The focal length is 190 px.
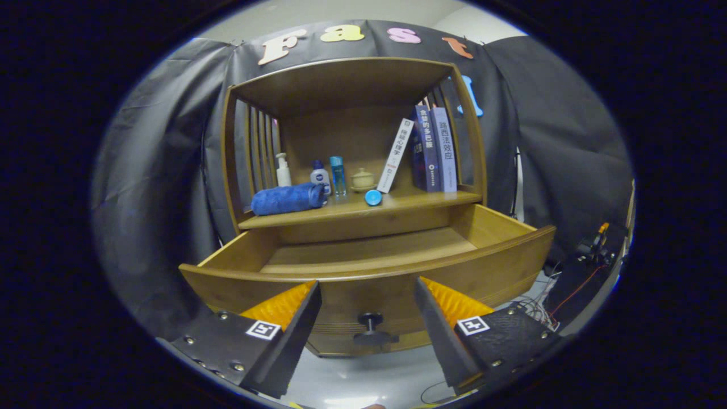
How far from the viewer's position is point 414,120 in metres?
0.448

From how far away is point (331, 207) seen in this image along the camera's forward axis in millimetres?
410

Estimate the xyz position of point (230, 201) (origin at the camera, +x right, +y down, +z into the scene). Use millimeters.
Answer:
(-283, -25, 306)

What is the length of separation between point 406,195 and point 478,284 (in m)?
0.316

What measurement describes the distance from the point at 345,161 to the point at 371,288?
57.0 centimetres

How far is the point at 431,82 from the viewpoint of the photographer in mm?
391

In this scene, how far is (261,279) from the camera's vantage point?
15.5cm

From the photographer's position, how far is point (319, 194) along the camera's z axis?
418 mm

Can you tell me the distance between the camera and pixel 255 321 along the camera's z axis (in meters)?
0.066

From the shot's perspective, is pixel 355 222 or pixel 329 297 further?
pixel 355 222

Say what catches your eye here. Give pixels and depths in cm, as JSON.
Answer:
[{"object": "rolled blue towel", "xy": [286, 199], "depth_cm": 37.9}, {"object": "small white bottle", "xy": [320, 175], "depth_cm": 58.0}, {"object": "white pump bottle", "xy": [282, 170], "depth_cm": 53.8}, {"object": "small lidded cup", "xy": [363, 179], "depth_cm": 56.2}, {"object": "countertop", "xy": [420, 201], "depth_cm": 35.4}]

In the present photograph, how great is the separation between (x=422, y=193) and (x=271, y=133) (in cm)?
53.0

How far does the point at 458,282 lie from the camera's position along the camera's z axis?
0.161 m

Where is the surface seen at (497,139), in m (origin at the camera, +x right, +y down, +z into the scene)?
(0.661, -0.427, 0.714)

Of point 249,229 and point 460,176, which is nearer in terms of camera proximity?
point 249,229

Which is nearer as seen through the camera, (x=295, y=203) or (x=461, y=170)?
(x=295, y=203)

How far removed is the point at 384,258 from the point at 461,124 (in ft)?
2.413

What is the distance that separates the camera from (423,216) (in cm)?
48.0
